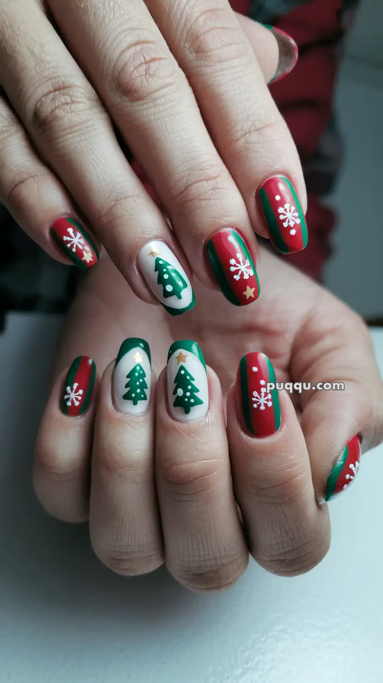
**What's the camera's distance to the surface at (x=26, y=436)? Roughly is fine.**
7 inches

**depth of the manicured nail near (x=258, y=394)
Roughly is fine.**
6 inches

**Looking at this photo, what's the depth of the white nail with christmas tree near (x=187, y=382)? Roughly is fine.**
6 inches

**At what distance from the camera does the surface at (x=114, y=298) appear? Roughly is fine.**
8 inches

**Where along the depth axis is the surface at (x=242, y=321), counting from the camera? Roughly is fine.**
8 inches

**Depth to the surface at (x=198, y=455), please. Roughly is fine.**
6 inches

